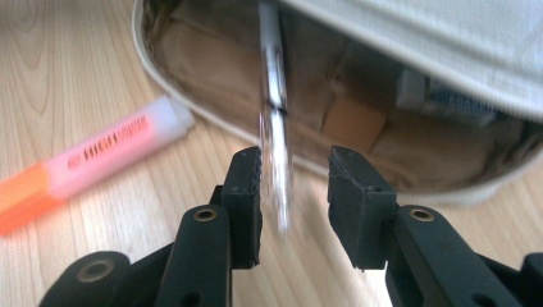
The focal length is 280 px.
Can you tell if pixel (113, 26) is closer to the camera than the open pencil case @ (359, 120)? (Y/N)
N
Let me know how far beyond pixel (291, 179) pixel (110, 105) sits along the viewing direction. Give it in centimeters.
around 2.8 centimetres
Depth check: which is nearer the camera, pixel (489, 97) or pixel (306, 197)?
pixel (489, 97)
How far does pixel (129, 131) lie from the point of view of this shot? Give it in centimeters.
around 14.6 centimetres
